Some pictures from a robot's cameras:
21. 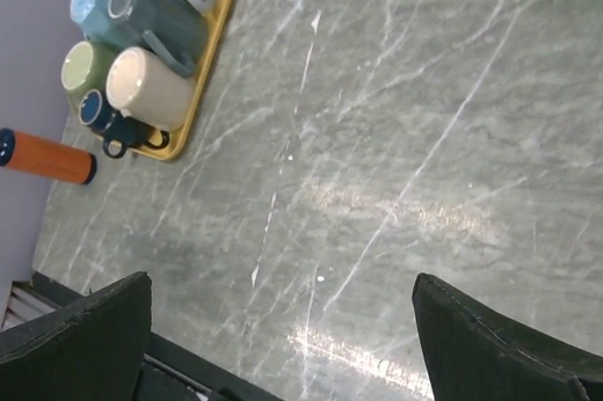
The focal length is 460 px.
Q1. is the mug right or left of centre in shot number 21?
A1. Left.

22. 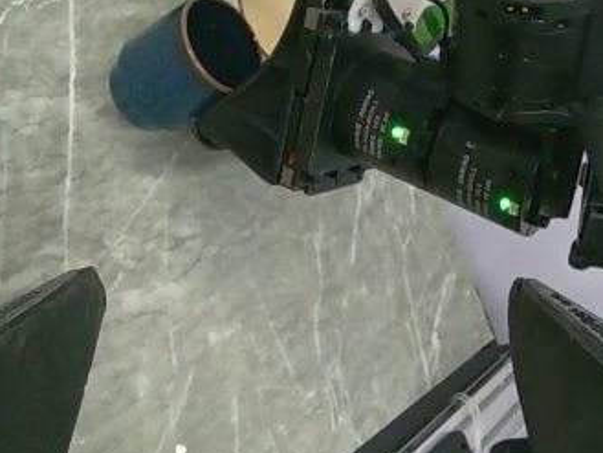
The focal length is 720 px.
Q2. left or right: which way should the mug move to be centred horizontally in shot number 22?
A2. Right.

